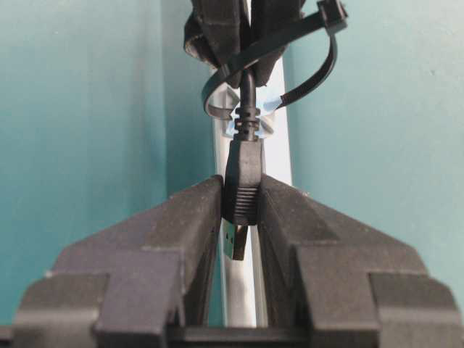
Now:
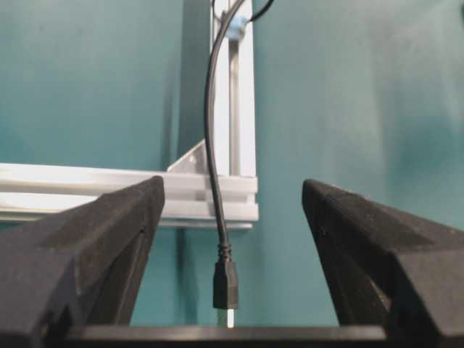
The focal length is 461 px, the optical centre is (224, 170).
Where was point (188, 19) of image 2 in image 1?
[174, 79]
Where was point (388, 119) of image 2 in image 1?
out of view
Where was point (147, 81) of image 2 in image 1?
[111, 218]
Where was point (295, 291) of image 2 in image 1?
out of view
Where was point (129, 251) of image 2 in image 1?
on the gripper
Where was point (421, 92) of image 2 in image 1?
out of view
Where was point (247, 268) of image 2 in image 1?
out of view
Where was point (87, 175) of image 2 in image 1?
out of view
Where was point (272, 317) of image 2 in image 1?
out of view
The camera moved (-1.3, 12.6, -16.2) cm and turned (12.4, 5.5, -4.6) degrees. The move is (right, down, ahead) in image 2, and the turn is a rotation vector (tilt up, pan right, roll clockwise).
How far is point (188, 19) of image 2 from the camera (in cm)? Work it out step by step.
Same point in image 1: (174, 79)
Lens distortion: small
Corrected for the turn = (174, 79) rotated by (-12.4, -5.5, 4.6) degrees = (133, 174)
Shift in y = 174 - 19 = 155 px
Pixels from centre = 174 - 170 = 4 px
Depth = (focal length * move down - pixels from centre * move ahead) / shift = (461 * 12.6 - 4 * (-16.2)) / 155 = (5808.6 - (-64.8)) / 155 = 5873.4 / 155 = 37.9 cm
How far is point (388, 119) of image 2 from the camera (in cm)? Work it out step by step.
Same point in image 1: out of view, so can't triangulate
Depth ≈ 37.8 cm
